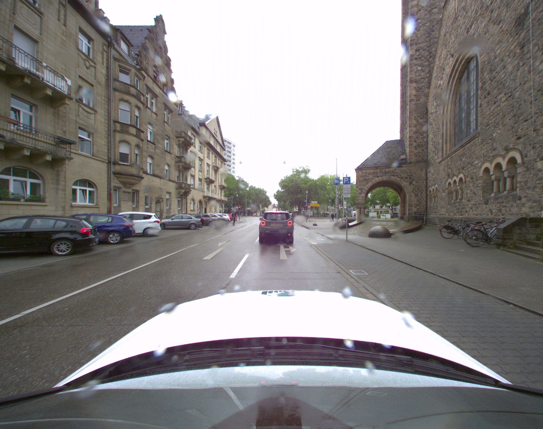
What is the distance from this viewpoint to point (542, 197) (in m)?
7.29

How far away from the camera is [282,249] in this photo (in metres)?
8.74

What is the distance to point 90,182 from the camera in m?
15.6

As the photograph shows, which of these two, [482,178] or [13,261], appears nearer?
[13,261]

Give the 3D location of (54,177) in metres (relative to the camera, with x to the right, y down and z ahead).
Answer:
(-13.64, -2.18, 12.54)

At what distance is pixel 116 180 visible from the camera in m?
17.8

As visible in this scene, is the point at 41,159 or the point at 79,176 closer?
the point at 41,159

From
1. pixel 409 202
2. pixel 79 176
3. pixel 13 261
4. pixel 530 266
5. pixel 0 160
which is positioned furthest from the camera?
pixel 409 202

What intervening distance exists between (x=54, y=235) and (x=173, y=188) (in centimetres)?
2202

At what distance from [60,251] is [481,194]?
1971 centimetres

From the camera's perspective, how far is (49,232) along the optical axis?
7.15m

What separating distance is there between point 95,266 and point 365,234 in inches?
565

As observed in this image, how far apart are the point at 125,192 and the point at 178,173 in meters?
11.2

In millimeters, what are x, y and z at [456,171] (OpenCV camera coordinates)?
(12943, -2930, 14524)

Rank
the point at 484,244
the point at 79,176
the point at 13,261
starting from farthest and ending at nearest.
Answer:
the point at 79,176 > the point at 484,244 > the point at 13,261

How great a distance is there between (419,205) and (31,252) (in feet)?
92.5

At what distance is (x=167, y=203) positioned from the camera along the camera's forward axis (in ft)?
88.9

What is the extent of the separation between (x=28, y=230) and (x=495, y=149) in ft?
65.6

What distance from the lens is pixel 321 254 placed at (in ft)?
25.1

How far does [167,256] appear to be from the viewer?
749 centimetres

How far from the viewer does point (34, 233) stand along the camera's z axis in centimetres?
699

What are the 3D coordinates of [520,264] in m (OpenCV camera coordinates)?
(6.59, 1.36, 5.46)

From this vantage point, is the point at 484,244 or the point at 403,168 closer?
the point at 484,244
